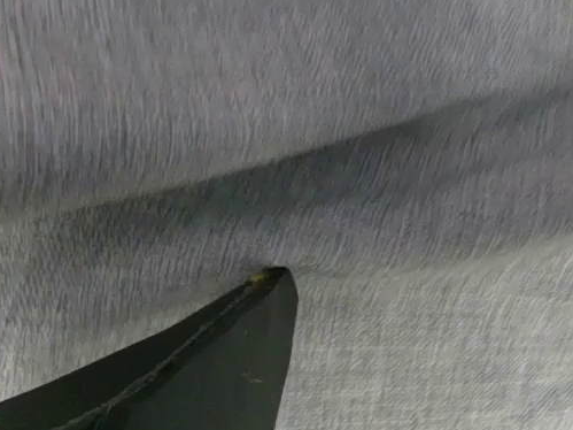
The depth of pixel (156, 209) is 15.0 cm.
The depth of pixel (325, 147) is 15.1 cm.
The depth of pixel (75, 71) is 13.8 cm.
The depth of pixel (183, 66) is 14.1 cm.
